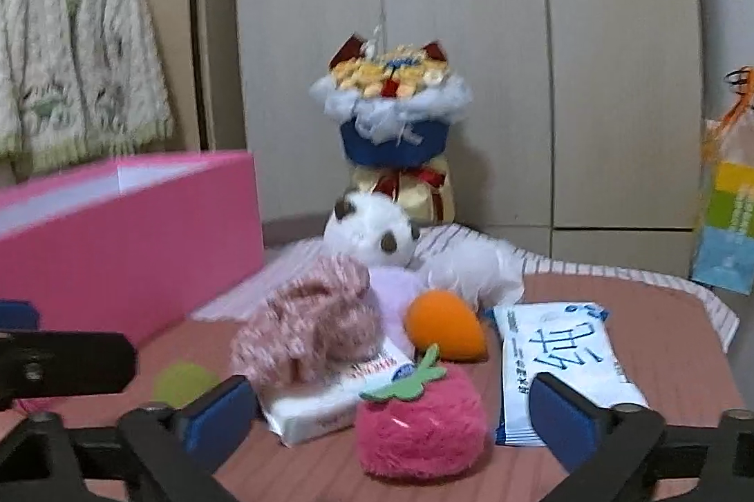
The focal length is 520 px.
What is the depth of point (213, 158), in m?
0.470
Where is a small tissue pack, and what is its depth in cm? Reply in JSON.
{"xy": [327, 400], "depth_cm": 24.6}
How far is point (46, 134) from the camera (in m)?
0.948
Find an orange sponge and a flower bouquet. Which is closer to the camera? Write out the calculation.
Orange sponge: at (445, 328), depth ≈ 30.4 cm
Flower bouquet: at (393, 110), depth ≈ 81.8 cm
Comparison: 30.4 < 81.8
Closer to the camera: orange sponge
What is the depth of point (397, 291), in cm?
34.5
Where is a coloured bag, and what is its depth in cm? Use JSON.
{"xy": [739, 221], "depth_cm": 61.2}
